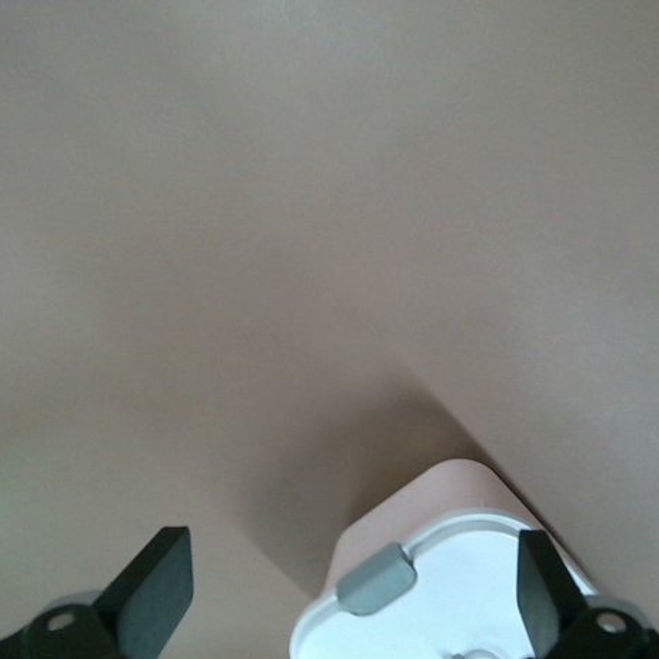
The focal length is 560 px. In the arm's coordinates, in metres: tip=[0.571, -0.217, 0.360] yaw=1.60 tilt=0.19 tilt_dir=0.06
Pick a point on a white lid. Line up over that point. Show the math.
White lid: pixel (456, 625)
Going straight down, the gripper lands at: (375, 306)
Error right in the picture ≈ 0.061 m
Error up in the picture ≈ -0.225 m
Picture right, in the arm's axes = (cos(yaw), sin(yaw)) = (cos(1.60), sin(1.60)) = (-0.029, 1.000)
Picture up, in the arm's axes = (-sin(yaw), cos(yaw)) = (-1.000, -0.029)
Move = error right × picture right + error up × picture up = 0.061 × (-0.029, 1.000) + (-0.225) × (-1.000, -0.029) = (0.223, 0.068) m
New position = tip + move = (0.571, -0.217) + (0.223, 0.068) = (0.794, -0.149) m
Distance to move = √(0.223² + 0.068²) = 0.233 m
Lined up before the move (within 0.02 m)? 0.233 ≥ 0.02, so no
